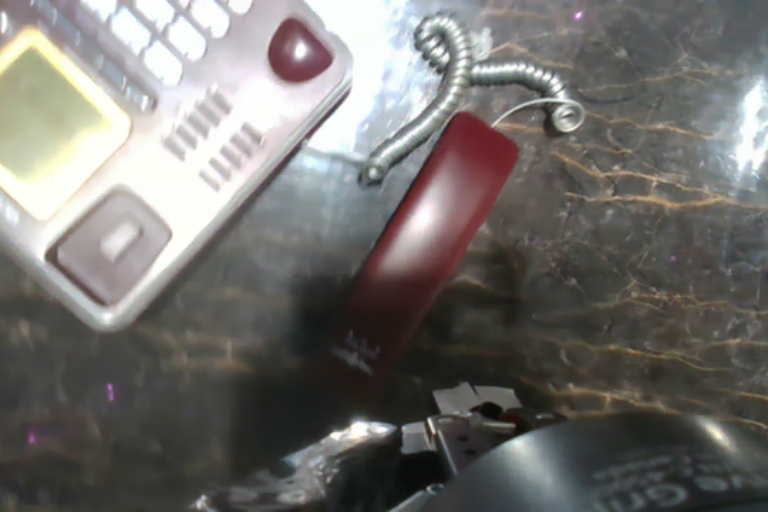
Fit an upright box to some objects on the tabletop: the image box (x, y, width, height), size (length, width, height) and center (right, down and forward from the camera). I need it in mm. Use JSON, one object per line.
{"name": "gray coiled phone cord", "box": [360, 14, 225, 171], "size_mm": [138, 86, 33], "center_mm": [44, -102, 391]}

